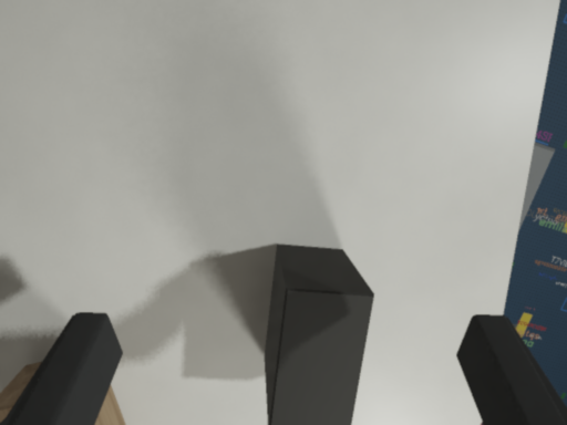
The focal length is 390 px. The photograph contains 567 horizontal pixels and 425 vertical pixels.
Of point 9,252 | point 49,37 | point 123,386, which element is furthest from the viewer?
point 123,386

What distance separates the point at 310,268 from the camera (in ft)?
0.60

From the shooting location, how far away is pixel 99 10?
18.1cm

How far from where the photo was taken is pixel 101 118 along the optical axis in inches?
7.57

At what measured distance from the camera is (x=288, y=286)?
0.523 feet

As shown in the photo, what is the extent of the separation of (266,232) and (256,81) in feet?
0.26

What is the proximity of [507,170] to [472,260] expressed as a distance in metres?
0.05

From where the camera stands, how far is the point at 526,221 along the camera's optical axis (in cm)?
105.4

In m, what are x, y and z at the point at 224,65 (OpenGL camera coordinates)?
(-0.029, 0.071, -0.191)

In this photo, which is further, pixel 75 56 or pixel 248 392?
pixel 248 392

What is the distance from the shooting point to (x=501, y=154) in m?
0.21

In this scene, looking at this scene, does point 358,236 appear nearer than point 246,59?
No

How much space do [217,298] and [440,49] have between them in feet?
0.57

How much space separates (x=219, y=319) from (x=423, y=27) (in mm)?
187

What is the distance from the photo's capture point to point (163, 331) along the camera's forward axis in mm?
221

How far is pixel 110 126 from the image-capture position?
0.634 ft

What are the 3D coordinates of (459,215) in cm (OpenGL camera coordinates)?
(9.8, -0.2, -21.9)
